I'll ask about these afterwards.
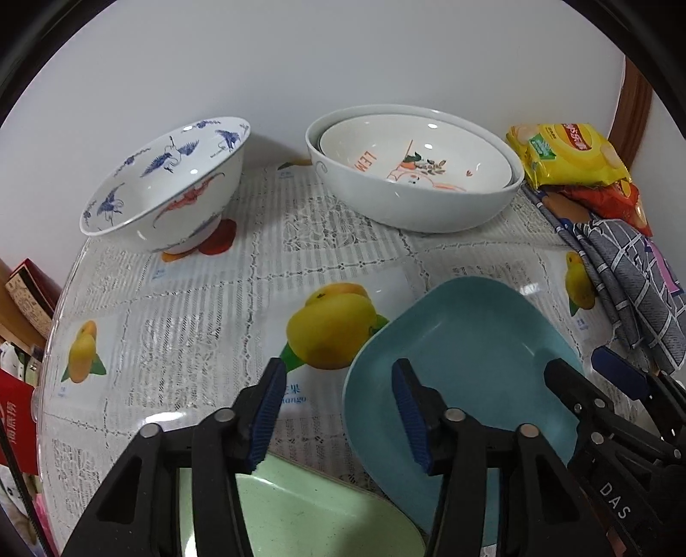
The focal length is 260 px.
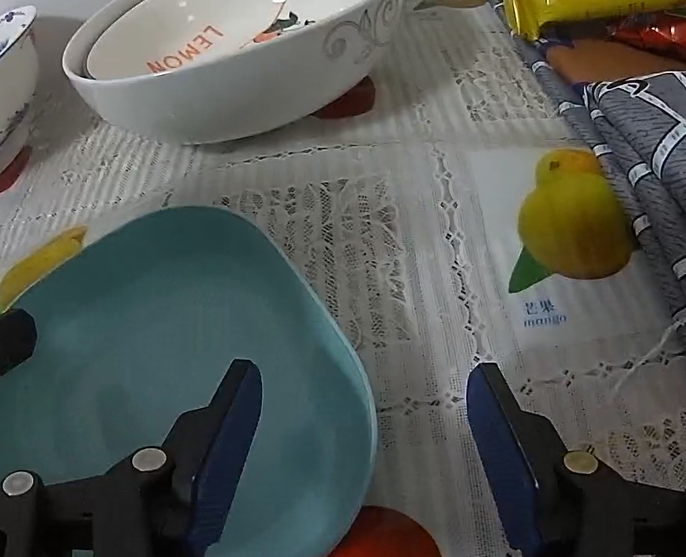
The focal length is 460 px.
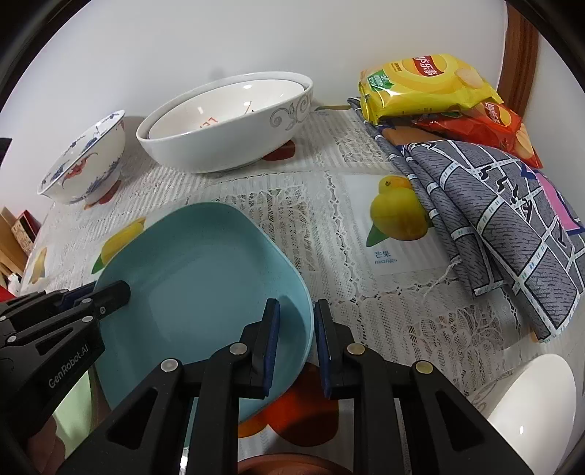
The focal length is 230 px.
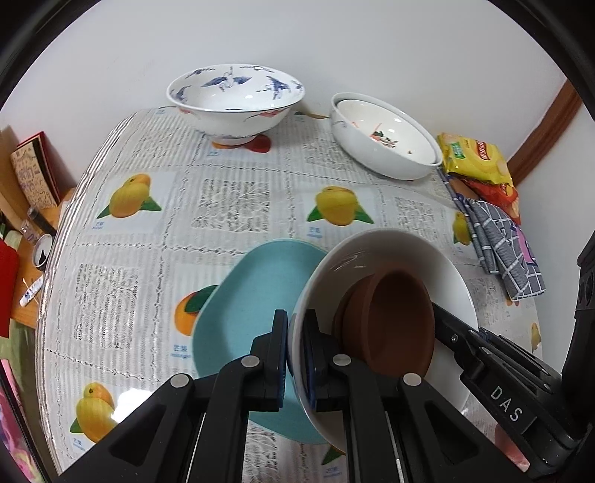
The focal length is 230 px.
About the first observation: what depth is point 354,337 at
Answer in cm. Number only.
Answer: 16.1
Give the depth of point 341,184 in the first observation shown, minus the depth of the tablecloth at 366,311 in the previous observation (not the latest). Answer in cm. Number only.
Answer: 4.3
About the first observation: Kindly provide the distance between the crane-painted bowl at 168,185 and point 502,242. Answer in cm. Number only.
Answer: 35.7
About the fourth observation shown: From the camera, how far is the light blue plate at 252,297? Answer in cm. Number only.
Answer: 18.0
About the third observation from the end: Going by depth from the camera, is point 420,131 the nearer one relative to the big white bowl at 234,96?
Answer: No.
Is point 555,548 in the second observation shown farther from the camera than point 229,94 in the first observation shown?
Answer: No.
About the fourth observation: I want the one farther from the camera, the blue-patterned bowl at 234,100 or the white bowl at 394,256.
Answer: blue-patterned bowl
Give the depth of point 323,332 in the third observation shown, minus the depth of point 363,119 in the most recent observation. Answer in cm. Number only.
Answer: -25.7
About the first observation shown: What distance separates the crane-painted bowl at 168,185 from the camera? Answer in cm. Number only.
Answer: 23.6
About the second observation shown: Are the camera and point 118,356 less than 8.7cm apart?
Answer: No.
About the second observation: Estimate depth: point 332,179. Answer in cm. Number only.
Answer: 20.1
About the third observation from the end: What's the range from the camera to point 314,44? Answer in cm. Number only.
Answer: 16.5
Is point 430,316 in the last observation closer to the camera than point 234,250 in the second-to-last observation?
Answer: Yes.
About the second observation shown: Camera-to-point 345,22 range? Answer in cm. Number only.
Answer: 16.5
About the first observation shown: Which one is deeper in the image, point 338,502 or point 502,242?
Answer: point 502,242
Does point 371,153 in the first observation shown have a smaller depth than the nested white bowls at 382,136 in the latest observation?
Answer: Yes.
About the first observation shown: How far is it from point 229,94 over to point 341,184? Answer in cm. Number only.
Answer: 19.7
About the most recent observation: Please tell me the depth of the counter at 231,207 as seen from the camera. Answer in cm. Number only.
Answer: 23.3
